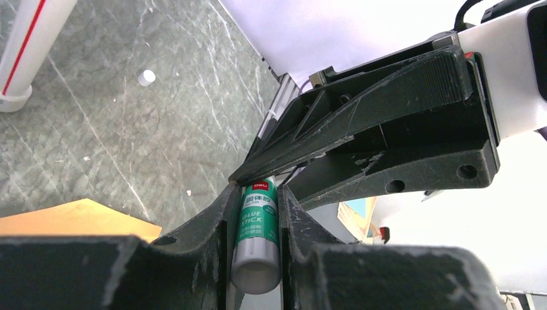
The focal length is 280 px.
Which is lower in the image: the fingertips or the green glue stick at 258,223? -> the green glue stick at 258,223
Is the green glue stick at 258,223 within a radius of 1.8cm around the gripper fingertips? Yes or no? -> no
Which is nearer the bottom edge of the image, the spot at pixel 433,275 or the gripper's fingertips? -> the spot at pixel 433,275
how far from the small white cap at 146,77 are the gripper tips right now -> 38cm
